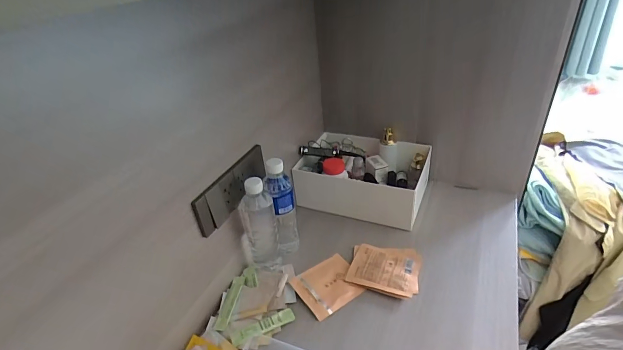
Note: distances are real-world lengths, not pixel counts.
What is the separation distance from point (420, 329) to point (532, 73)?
69.4 cm

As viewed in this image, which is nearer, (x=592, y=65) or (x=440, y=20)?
(x=440, y=20)

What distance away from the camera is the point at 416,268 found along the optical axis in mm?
688

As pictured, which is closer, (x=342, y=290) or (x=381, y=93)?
(x=342, y=290)

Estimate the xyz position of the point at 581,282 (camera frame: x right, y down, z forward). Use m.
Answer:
(0.683, 0.273, 0.895)

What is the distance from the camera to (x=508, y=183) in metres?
0.854

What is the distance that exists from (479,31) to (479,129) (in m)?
0.235

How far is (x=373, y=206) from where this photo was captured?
0.797 meters

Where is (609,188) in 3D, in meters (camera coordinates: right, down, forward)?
(0.759, 0.035, 0.900)

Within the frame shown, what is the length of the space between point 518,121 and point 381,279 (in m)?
0.549

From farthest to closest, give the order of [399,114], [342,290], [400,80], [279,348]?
[399,114] → [400,80] → [342,290] → [279,348]

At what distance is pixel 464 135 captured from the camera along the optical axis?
900mm

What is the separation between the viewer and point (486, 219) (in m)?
0.810

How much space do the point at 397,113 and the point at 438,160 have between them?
0.551 feet

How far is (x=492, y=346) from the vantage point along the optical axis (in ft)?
1.900

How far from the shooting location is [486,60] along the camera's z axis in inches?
35.18

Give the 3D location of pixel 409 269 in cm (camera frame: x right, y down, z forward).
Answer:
(19.1, 18.5, 68.7)

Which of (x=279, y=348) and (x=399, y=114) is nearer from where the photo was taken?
(x=279, y=348)

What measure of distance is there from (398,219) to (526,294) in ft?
1.511

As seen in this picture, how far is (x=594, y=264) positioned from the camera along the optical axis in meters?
0.872

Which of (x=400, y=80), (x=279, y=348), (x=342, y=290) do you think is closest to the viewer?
(x=279, y=348)

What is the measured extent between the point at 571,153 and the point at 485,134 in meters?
0.399

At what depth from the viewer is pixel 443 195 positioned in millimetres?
895
